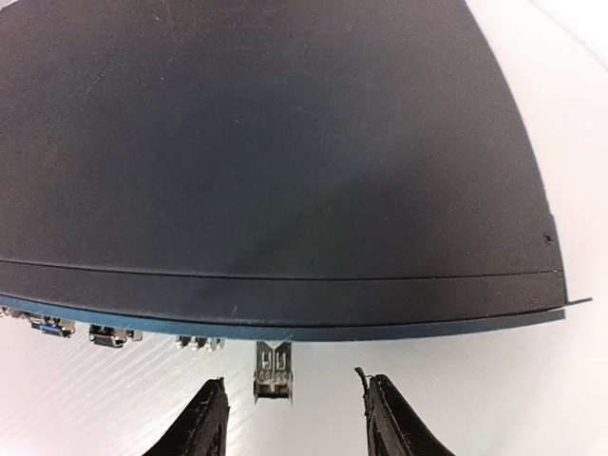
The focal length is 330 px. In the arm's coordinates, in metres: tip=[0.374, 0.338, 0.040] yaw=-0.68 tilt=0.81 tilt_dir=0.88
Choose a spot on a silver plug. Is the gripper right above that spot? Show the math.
Silver plug: pixel (273, 369)
Spot straight below the gripper: (295, 389)
Gap right in the image ~ -0.008 m
Gap up in the image ~ 0.007 m
Image right, in the arm's axes = (cos(yaw), sin(yaw)) = (cos(-0.68), sin(-0.68)) = (0.778, -0.629)
Image up, in the arm's axes = (-sin(yaw), cos(yaw)) = (0.629, 0.778)
Move = gap right * image right + gap up * image up = -0.008 * (0.778, -0.629) + 0.007 * (0.629, 0.778) = (-0.002, 0.010) m
New position = tip + move = (0.374, 0.338) + (-0.002, 0.010) = (0.372, 0.348) m
Length of the move = sqrt((-0.002)**2 + 0.010**2) = 0.010 m
Lined up (within 0.02 m)? 0.010 < 0.02, so yes
